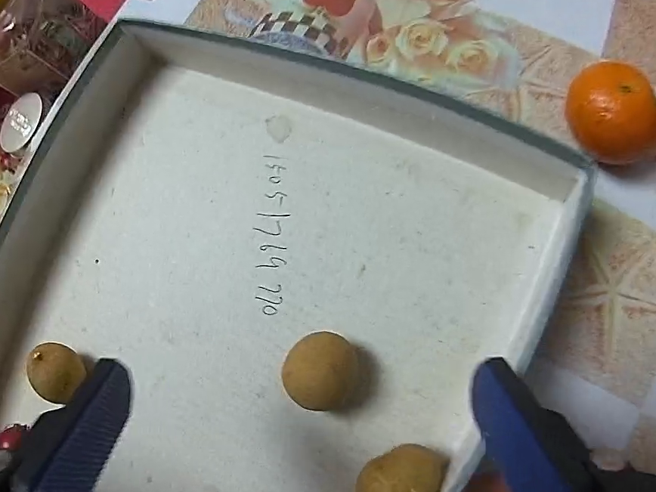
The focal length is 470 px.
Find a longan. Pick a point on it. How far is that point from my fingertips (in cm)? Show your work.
Where the fingertips would meet: pixel (304, 366), depth ≈ 12.9 cm
Longan: pixel (321, 371), depth ≈ 13.9 cm
Forward = object depth - fingertip depth = 13.9 - 12.9 = 1.0 cm
Right of the fingertips ≈ 0.5 cm
Down from the fingertips ≈ 0.4 cm
Straight-line distance = √(forward² + right² + down²) = √(1.0² + 0.5² + 0.4²) = 1.2 cm
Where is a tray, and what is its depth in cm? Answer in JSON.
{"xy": [350, 78], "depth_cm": 15.6}
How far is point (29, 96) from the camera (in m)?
0.432
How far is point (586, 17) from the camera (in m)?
0.164
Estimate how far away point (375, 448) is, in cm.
14.7
